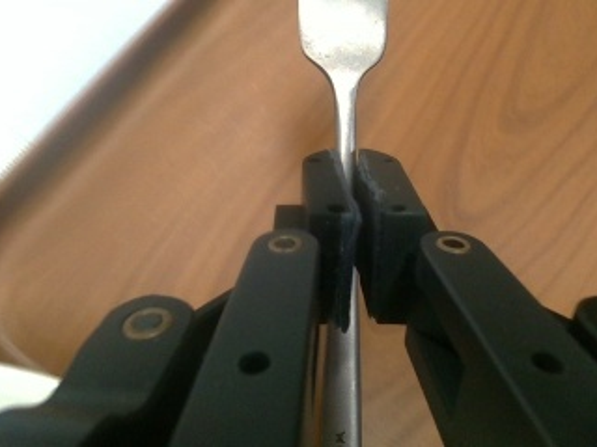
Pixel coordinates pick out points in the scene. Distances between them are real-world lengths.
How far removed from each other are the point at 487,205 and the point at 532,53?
7.0cm

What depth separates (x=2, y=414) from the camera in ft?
0.151

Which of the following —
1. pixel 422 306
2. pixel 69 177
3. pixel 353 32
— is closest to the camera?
pixel 422 306

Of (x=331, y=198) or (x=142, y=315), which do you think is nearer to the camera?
(x=142, y=315)

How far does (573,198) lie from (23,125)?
0.665 ft

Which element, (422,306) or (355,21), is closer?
(422,306)

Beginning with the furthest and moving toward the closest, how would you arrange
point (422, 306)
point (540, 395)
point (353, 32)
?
point (353, 32) → point (422, 306) → point (540, 395)

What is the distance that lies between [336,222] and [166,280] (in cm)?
7.4

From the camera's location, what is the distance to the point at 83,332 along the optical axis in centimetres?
12.9

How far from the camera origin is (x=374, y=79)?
15.3 cm

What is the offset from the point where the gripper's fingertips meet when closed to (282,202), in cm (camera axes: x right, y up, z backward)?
(-1.6, 0.3, -3.6)

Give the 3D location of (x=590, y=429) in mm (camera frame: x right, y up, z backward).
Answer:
(32, -22, -42)

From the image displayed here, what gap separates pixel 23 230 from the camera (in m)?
0.131

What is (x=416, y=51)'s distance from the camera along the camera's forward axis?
0.515 ft

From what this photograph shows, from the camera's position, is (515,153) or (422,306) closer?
(422,306)

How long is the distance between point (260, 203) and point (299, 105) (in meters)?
0.040

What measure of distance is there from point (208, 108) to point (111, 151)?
35mm

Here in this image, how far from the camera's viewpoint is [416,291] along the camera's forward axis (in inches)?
3.25

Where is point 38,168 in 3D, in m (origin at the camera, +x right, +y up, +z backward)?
(-0.081, 0.017, -0.130)

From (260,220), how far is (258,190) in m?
0.011

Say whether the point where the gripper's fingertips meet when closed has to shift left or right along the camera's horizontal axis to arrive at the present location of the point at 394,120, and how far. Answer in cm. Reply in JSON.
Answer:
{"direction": "right", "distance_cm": 2.6}

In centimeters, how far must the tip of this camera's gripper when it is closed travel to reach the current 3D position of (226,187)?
4.9

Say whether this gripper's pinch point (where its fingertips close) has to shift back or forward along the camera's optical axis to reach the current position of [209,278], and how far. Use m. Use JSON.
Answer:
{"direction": "forward", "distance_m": 0.028}

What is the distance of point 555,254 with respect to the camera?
15.1 centimetres

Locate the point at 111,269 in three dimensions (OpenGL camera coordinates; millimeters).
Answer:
(-60, -15, -132)

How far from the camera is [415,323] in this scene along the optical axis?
3.28 inches

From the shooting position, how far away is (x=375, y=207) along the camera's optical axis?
0.084 meters
